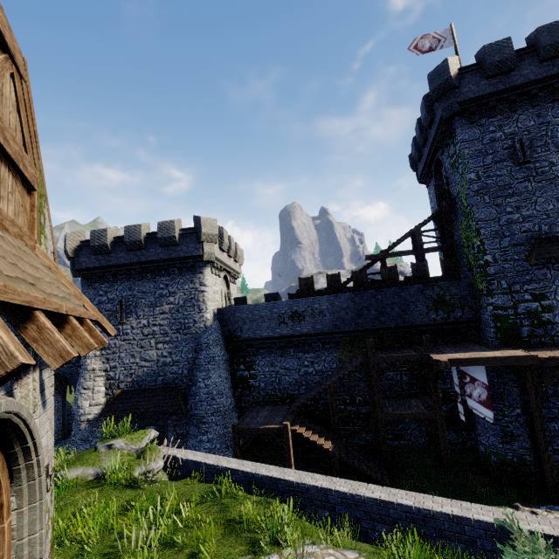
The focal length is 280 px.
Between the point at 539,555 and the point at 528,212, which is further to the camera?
the point at 528,212

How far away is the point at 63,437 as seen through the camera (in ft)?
89.2

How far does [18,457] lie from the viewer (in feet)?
12.2

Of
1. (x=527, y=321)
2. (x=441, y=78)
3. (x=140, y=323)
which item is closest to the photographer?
(x=527, y=321)

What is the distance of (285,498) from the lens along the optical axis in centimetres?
784

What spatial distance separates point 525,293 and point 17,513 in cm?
2057

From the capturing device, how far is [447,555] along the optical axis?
545 cm

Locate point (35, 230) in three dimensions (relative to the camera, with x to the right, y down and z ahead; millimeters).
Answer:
(-4231, -855, 4844)

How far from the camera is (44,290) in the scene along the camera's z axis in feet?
10.3

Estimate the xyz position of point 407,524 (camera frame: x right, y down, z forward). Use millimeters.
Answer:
(2919, 5588, 6375)

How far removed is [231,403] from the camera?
19.7 metres

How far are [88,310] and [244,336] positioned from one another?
52.7ft

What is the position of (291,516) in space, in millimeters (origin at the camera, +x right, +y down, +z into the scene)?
(281, 5661, 6672)

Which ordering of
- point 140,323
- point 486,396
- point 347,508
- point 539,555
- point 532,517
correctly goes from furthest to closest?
point 140,323 > point 486,396 > point 347,508 > point 532,517 > point 539,555

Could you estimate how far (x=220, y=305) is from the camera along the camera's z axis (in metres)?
23.1

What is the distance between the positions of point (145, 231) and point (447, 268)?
21.7 meters

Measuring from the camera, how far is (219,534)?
6.05m

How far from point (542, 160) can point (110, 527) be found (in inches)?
946

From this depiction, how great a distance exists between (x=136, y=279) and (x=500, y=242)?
78.0 feet

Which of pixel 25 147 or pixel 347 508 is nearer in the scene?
pixel 25 147

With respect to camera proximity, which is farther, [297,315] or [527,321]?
[297,315]

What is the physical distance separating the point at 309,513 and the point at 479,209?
17.3m

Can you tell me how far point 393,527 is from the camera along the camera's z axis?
256 inches
